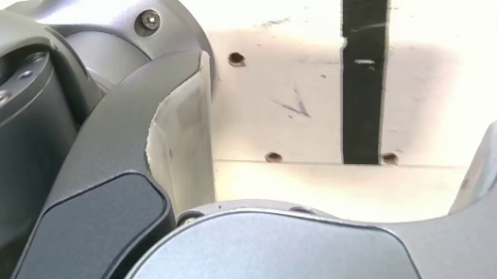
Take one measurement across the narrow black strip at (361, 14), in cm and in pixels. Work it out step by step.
Actual size ≈ 2.0 cm
Opposite edges: (342, 14), (389, 16)
Apparent size = √((389 - 342)² + (16 - 14)²) = 47 px
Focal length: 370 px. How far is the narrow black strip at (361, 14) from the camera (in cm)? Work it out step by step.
Distance = focal length × actual size / apparent size = 370 × 2.0 / 47 = 15.7 cm
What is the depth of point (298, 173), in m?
0.229
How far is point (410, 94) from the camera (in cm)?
18.3
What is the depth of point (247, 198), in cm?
25.3
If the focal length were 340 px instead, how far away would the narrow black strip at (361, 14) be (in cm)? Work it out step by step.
Distance = focal length × actual size / apparent size = 340 × 2.0 / 47 = 14.5 cm
